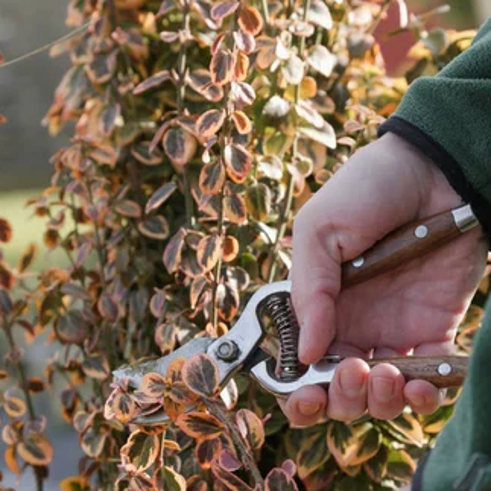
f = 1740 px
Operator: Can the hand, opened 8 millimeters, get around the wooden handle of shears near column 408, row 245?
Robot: Nope
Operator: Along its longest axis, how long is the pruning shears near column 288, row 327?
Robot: Approx. 205 millimeters
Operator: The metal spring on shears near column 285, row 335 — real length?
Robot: Approx. 45 millimeters
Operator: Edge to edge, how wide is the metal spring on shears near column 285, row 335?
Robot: Approx. 11 millimeters
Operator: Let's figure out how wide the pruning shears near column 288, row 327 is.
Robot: Approx. 58 millimeters
